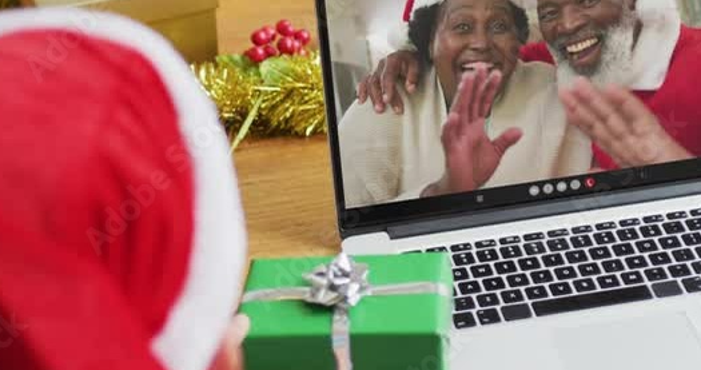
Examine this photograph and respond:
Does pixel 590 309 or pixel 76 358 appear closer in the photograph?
pixel 76 358

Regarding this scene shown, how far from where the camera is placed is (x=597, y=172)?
4.05 feet

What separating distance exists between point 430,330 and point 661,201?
0.33 m

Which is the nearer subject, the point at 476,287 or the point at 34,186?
the point at 34,186

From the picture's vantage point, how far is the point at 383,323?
3.32ft

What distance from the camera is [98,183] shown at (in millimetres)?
649

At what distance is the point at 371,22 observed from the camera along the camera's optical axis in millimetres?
1205

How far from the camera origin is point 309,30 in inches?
58.7

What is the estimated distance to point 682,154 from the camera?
48.8 inches

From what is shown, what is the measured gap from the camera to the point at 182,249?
0.70 meters

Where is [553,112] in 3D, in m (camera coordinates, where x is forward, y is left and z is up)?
(1.23, -0.18, 0.06)

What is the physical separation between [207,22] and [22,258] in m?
0.84

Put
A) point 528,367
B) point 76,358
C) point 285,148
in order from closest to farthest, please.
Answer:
point 76,358, point 528,367, point 285,148

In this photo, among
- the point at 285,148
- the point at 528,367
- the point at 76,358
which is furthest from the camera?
the point at 285,148

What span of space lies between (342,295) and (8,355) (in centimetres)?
43

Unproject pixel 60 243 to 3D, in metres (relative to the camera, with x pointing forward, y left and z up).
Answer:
(0.64, 0.13, -0.03)

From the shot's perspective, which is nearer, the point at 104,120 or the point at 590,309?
the point at 104,120

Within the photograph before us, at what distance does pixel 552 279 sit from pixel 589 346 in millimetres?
83

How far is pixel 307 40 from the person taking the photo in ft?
4.71

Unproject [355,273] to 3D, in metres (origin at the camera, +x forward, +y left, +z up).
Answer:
(1.04, 0.00, -0.06)

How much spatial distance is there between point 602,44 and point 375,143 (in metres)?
0.22

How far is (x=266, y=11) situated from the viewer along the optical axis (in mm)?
1535

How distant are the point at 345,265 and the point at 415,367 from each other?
0.29ft
